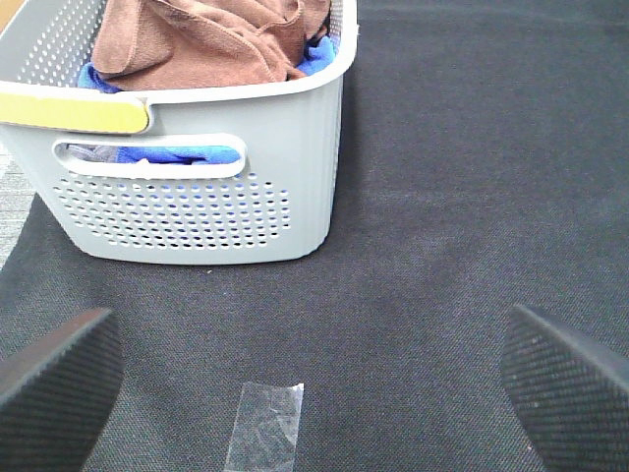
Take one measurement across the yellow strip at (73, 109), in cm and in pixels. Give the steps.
True size ≈ 2.5 cm
Opposite edges: (71, 130), (75, 89)
Size in pixels = √((75 − 71)² + (130 − 89)²) = 41 px
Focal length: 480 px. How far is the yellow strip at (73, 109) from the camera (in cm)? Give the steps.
Depth = focal length × true size / size in pixels = 480 × 2.5 / 41 = 29.3 cm
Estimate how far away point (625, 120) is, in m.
0.541
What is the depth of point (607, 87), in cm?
58.0
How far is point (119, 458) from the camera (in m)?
0.330
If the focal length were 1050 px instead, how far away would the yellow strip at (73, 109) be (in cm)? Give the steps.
Depth = focal length × true size / size in pixels = 1050 × 2.5 / 41 = 64.0 cm
